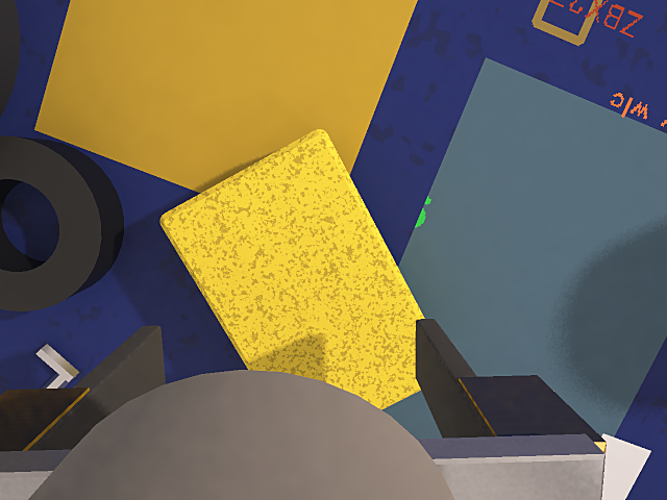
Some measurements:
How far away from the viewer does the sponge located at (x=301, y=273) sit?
16.0 centimeters.
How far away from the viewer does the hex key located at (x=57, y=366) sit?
18.9 centimeters.
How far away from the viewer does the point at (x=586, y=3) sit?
17.4 centimeters.
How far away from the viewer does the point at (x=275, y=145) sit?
18.1 centimeters.
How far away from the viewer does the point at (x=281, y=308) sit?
16.2 centimeters.
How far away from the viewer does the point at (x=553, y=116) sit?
18.1 centimeters.
